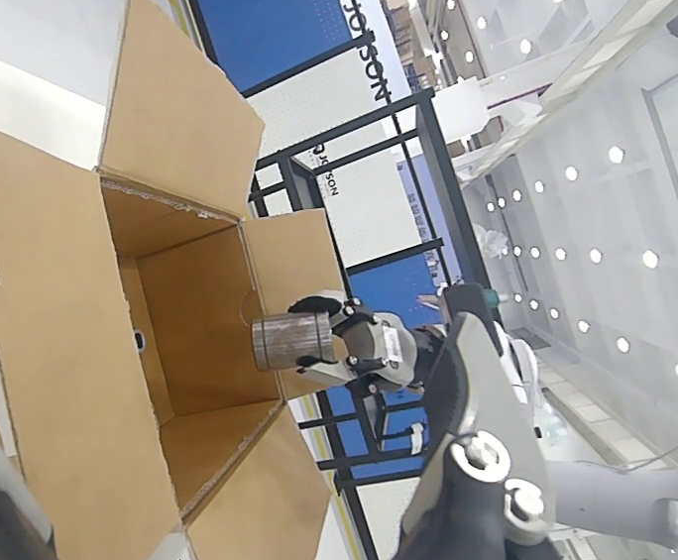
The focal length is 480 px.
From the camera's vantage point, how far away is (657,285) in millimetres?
5531

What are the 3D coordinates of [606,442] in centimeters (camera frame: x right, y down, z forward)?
(286.3, 176.6, 573.9)

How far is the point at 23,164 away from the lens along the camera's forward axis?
204 millimetres

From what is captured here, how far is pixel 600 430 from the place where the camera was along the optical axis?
5902mm

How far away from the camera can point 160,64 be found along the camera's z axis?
33.0 centimetres

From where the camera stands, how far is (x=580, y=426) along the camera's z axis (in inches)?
238.28

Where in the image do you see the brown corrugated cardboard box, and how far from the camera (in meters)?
[52,284], 0.201 meters

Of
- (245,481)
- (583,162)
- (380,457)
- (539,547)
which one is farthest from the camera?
(583,162)

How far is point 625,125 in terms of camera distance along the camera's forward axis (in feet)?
17.881

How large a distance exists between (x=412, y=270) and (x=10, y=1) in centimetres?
249.3

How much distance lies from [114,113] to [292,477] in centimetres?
37.5

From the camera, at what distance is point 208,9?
317.8 centimetres

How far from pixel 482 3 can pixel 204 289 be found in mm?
6819

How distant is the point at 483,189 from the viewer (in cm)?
695.8

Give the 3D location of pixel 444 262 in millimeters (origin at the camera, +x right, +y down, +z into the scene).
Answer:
(628, -106, 3123)

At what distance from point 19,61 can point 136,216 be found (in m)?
1.419

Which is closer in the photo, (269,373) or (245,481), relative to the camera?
(245,481)
